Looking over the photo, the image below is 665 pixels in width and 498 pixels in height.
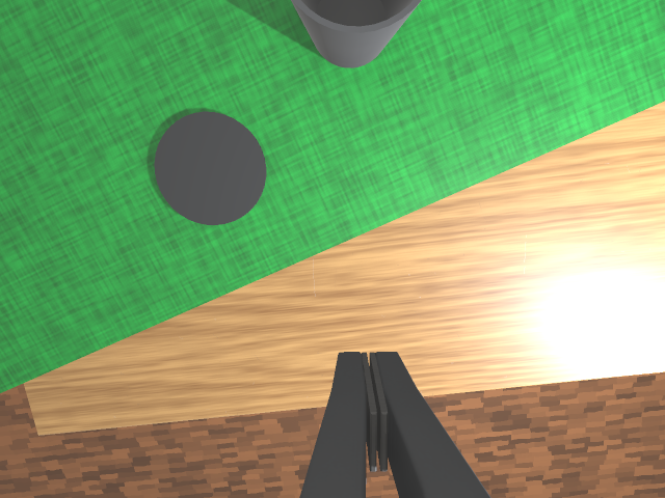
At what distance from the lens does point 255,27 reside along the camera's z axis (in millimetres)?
255

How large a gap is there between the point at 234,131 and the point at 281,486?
123.3 centimetres

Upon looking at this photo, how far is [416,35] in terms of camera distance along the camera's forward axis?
255mm

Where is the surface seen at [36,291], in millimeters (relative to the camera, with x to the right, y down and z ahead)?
(-245, 35, 289)

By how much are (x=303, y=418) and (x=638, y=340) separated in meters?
0.99

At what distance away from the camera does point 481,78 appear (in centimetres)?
25.9

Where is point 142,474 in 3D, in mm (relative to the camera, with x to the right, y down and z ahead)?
(-617, 735, 1135)

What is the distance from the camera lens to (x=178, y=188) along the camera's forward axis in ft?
0.89

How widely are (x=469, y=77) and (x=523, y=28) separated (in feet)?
0.16

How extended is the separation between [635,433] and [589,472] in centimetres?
18.9

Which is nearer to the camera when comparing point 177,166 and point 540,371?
point 177,166

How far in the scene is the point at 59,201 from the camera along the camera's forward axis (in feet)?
0.91

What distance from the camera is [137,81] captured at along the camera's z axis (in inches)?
10.29

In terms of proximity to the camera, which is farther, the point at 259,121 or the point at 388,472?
the point at 388,472

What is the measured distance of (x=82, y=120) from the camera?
0.27 m

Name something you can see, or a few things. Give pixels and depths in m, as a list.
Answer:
- coaster [210, 168]: 0.268 m

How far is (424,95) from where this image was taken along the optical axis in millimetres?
261

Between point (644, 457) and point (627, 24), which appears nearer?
point (627, 24)
